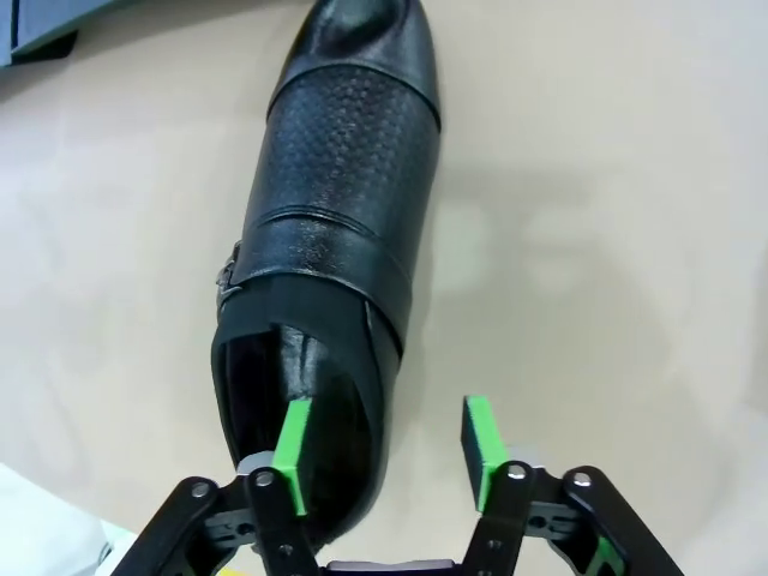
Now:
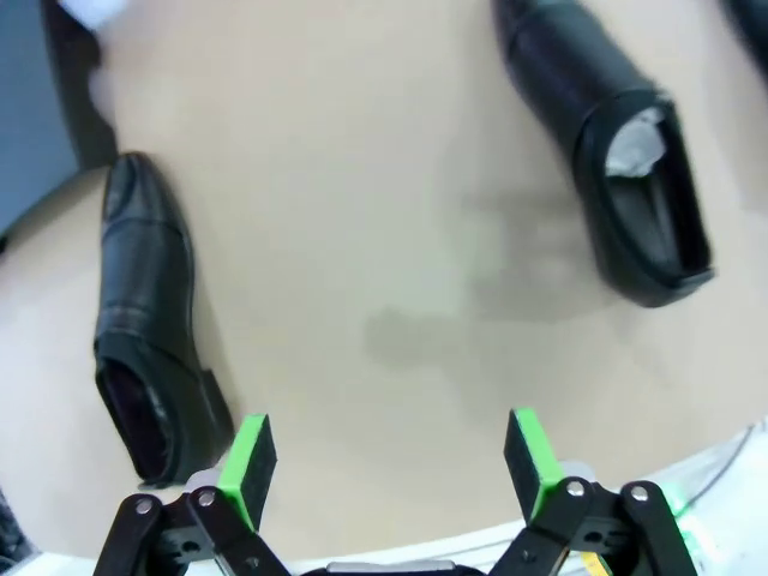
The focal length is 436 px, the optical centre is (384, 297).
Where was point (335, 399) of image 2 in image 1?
[557, 449]
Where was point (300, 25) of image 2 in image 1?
out of view
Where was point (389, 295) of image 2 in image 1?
[682, 347]
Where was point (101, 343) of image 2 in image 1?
[268, 291]
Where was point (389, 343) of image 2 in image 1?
[654, 403]
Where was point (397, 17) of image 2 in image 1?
out of view
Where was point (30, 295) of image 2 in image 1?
[84, 131]
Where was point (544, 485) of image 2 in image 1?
on the gripper
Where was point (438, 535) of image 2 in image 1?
out of view
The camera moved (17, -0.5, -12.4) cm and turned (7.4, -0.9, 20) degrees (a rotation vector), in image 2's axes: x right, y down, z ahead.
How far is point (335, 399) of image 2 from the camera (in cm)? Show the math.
Same point in image 1: (557, 449)
Lens distortion: too large to triangulate
Depth by eye ≈ 33.8 cm
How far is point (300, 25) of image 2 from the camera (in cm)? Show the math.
Same point in image 1: out of view, so can't triangulate
Depth by eye ≈ 30.8 cm
